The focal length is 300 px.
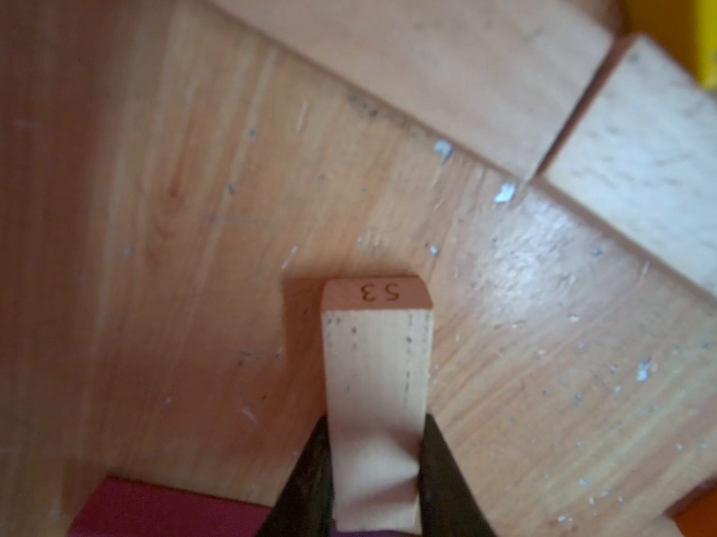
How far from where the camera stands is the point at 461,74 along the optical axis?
0.162 ft

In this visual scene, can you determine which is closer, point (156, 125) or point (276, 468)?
point (156, 125)

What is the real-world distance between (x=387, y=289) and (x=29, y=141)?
0.08 metres

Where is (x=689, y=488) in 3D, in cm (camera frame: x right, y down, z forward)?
(13.3, 8.3, 11.5)

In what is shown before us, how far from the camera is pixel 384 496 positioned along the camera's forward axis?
0.292ft

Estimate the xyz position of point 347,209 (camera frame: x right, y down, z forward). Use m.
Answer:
(-0.002, -0.013, 0.070)

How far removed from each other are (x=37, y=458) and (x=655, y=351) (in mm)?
192

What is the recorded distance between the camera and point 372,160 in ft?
0.22

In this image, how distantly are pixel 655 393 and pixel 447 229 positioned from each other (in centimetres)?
9.2

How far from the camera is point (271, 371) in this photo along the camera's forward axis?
8.8cm

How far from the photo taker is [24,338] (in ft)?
0.27

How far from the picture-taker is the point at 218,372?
0.09 m

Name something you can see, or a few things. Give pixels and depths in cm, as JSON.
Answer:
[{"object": "plain wood block", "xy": [376, 367], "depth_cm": 7.0}]

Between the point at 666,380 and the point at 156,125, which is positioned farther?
the point at 666,380

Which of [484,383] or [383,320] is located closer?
[383,320]

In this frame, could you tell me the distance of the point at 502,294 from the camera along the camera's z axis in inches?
3.10

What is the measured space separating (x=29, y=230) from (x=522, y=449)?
15.0 cm

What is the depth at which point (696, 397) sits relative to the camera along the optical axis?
9.5 centimetres
